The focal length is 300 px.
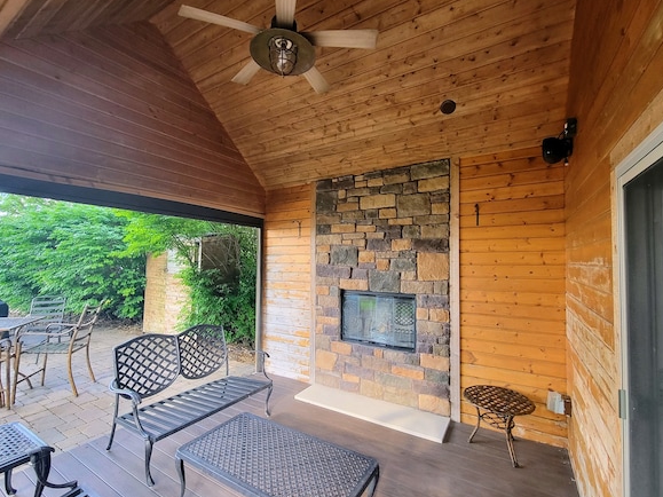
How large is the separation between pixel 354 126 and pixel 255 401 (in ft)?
10.4

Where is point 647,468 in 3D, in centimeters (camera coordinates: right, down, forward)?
(109, 76, 103)

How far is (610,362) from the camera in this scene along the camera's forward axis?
52.6 inches

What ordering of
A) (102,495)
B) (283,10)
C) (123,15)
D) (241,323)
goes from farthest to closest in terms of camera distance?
1. (241,323)
2. (123,15)
3. (102,495)
4. (283,10)

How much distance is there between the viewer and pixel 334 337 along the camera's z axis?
368cm

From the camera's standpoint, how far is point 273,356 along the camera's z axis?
415 cm

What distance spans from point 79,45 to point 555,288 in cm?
438

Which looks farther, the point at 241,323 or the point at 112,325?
the point at 112,325

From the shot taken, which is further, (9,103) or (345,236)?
(345,236)

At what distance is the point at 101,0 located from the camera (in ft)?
6.82

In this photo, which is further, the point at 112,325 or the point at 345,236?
the point at 112,325

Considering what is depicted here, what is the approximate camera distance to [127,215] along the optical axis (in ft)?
21.0

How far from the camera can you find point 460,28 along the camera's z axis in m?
2.09

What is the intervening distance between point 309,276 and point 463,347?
1.98 metres

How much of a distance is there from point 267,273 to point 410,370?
2.31 meters

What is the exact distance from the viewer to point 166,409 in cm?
238

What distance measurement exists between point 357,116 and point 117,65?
7.11ft

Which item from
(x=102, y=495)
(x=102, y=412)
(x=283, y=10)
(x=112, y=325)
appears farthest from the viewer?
(x=112, y=325)

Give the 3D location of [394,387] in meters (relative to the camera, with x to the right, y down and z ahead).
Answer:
(0.68, 1.51, 3.22)

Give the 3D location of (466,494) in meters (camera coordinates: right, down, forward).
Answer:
(0.92, 1.67, 2.02)

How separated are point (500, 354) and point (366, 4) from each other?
3.08 meters

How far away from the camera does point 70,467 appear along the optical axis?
2181mm

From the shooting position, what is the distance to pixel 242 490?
155 centimetres
